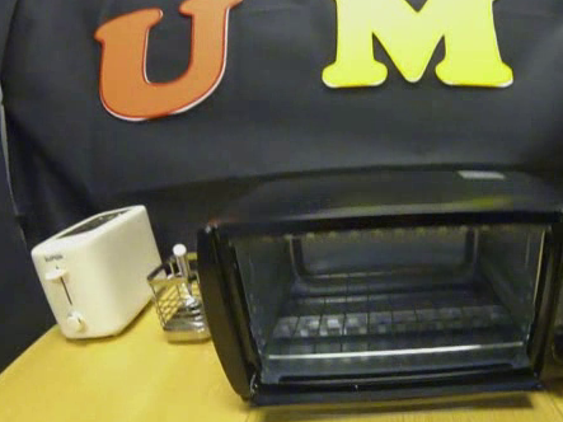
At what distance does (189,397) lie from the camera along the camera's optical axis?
372mm

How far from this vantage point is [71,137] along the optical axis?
0.759 metres

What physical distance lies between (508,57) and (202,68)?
1.791 feet

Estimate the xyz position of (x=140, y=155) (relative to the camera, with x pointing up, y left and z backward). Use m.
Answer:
(0.130, 0.273, -0.745)

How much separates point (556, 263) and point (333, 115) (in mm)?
500

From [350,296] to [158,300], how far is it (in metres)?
0.247

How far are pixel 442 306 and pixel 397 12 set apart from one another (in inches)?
23.38

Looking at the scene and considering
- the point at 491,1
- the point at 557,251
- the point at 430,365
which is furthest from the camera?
the point at 491,1

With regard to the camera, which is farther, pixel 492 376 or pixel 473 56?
pixel 473 56

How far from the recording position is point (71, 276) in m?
0.487

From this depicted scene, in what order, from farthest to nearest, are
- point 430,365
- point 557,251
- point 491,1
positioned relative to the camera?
point 491,1
point 430,365
point 557,251

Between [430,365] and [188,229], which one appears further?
[188,229]

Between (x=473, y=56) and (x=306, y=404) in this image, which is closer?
(x=306, y=404)

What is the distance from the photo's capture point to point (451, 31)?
2.071 ft

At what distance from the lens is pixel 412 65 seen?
655 mm

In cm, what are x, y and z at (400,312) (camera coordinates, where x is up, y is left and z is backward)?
(-12.1, -12.6, -40.3)

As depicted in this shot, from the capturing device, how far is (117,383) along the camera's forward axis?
41.2 cm

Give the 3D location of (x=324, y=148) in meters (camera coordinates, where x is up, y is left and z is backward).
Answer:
(0.124, -0.069, -0.693)

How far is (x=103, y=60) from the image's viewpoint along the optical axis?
0.727 meters

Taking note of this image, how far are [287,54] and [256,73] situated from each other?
0.066 metres

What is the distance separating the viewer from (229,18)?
690 millimetres

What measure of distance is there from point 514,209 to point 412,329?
0.179m

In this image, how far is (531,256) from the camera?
11.52 inches
